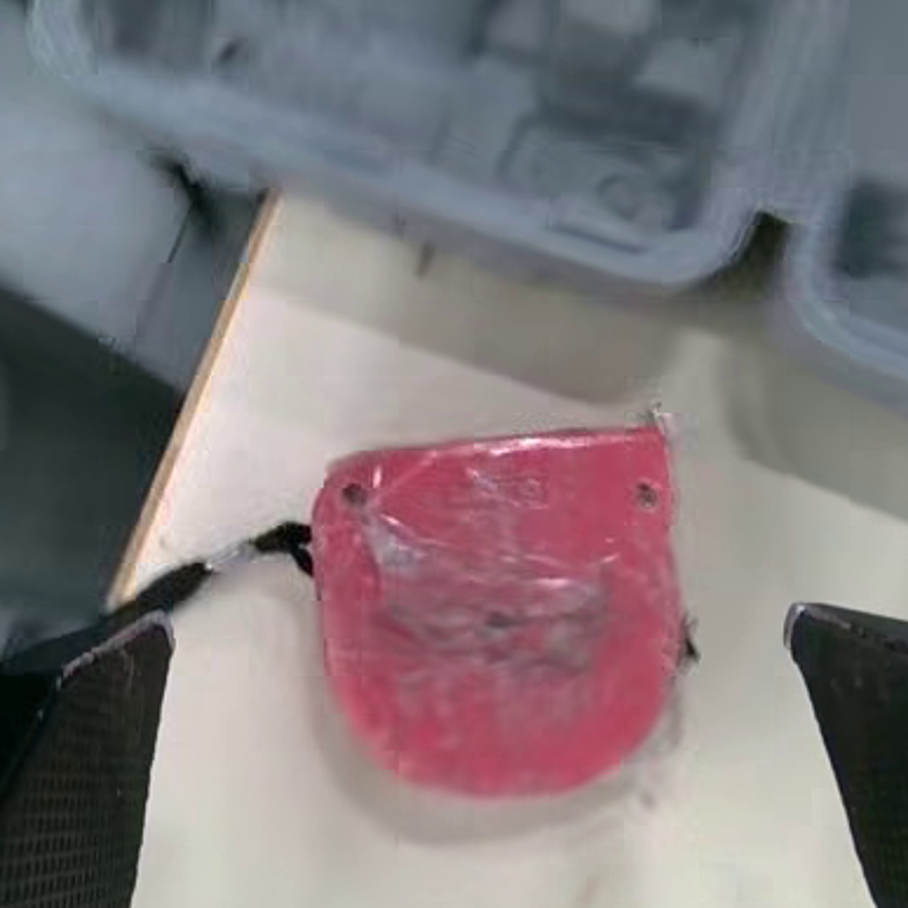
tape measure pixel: (498, 601)
